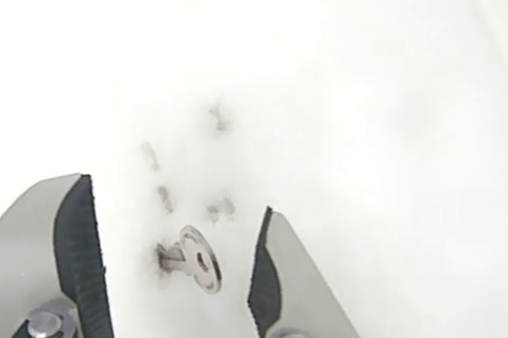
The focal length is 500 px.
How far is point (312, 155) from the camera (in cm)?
15.3
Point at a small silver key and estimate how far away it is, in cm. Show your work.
Pixel: (192, 258)
Opposite edges: (174, 241), (212, 294)
Span in pixels = √((212 - 174)² + (294 - 241)²) = 65 px
Physical span ≈ 2.1 cm
Depth = focal length × physical span / span in pixels = 500 × 2.1 / 65 = 16.2 cm
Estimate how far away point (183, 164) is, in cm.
16.3
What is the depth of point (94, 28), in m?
0.167
